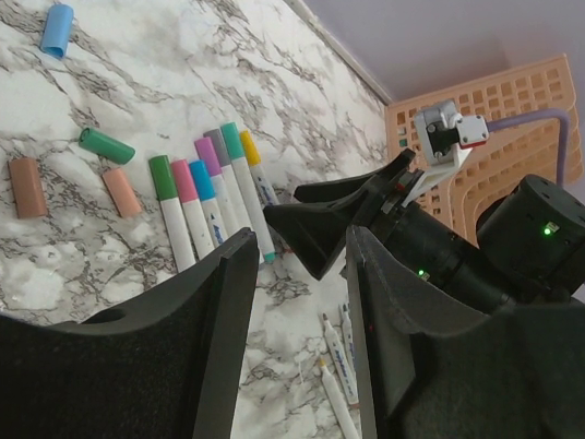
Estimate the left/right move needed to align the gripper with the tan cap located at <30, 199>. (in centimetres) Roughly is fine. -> Left: 14 centimetres
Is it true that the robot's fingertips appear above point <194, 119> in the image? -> No
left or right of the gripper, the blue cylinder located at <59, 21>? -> Left
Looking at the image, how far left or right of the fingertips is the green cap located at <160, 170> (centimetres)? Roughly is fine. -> Left: 10 centimetres
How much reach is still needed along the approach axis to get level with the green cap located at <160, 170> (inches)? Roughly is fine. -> 4 inches
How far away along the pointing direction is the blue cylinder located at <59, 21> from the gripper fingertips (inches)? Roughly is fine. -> 6 inches
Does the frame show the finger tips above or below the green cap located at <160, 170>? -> Below
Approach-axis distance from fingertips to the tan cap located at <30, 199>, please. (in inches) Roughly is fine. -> 2 inches
